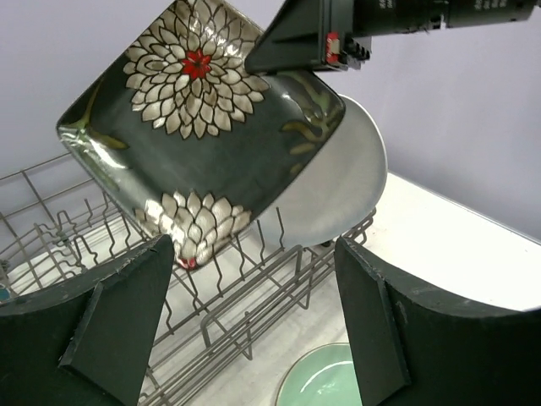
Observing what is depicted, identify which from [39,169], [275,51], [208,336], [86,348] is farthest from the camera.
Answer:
[39,169]

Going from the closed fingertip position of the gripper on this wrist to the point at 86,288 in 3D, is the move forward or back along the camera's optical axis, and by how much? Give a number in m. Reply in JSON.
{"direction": "back", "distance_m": 0.064}

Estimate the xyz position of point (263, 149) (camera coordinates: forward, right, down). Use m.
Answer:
(0.280, -0.001, -0.048)

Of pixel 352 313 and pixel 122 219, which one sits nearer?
pixel 352 313

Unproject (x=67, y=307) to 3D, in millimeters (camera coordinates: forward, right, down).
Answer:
(73, -43, 22)

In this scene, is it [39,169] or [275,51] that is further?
[39,169]

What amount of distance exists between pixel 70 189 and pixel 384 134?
69.5 centimetres

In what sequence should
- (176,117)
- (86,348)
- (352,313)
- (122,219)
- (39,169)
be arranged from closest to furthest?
(86,348) < (352,313) < (176,117) < (39,169) < (122,219)

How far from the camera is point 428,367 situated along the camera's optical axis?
0.064 metres

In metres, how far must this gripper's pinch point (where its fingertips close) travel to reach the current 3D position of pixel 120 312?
0.065

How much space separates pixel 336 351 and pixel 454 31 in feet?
1.951

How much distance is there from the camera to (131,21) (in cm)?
54.7

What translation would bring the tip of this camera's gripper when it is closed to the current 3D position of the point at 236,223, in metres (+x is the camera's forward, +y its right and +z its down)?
(0.122, -0.017, -0.002)

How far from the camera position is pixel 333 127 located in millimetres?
270

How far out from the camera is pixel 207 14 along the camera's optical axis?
0.985 ft

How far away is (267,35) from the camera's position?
27.6 centimetres

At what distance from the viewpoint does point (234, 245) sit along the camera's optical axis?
0.609 m

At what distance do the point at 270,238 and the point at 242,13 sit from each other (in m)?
0.364

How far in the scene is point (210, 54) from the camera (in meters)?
0.303

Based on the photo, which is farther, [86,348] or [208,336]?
[208,336]

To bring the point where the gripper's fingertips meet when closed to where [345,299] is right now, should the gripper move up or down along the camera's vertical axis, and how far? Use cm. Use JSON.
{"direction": "down", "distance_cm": 1.9}

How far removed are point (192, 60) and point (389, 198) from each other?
0.542 metres

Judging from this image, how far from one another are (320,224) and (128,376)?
0.415m

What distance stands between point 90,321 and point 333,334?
1.529 ft

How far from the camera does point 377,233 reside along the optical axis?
2.104ft

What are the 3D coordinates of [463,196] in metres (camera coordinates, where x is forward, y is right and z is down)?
(0.727, 0.441, -0.021)

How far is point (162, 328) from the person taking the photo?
496mm
